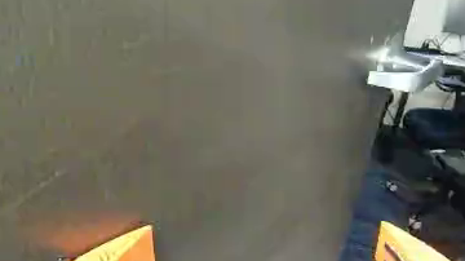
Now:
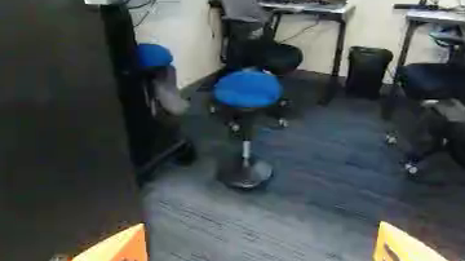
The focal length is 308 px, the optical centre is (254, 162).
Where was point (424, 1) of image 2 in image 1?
[426, 45]
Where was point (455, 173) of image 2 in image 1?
[463, 231]
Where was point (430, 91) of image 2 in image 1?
[436, 139]
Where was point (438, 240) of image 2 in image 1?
out of view
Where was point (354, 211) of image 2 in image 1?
out of view
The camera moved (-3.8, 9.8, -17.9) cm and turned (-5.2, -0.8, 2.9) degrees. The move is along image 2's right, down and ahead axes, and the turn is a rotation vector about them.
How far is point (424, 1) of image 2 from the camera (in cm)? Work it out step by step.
In image 1: (426, 45)
Lens distortion: small
Without the rotation = (426, 45) rotated by (5.2, 0.8, -2.9) degrees = (432, 1)
Parallax in x = 432 − 424 = 8 px, too small to triangulate
Estimated depth ≈ 247.3 cm
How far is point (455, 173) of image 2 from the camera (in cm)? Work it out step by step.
In image 1: (463, 231)
Lens distortion: small
Without the rotation = (463, 231) rotated by (5.2, 0.8, -2.9) degrees = (469, 192)
Parallax in y = 192 − 173 = 19 px
Pixels from centre = 192 − 162 = 30 px
Depth = (focal length × move down − pixels from centre × move ahead) ÷ parallax = (308 × 9.8 − 30 × (-17.9)) ÷ 19 = (3018.4 − (-537)) ÷ 19 = 3555.4 ÷ 19 = 187.1 cm
